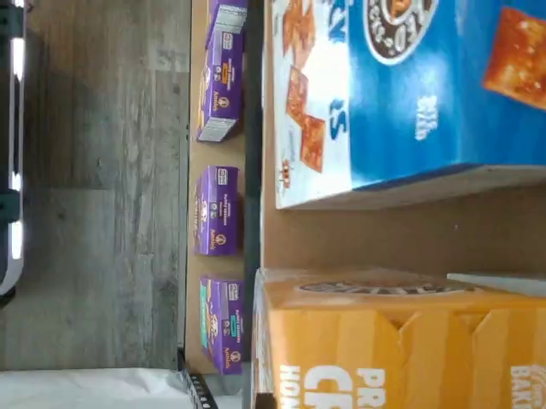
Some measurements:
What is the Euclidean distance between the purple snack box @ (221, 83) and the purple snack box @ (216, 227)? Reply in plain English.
Best guess: 22.5 cm.
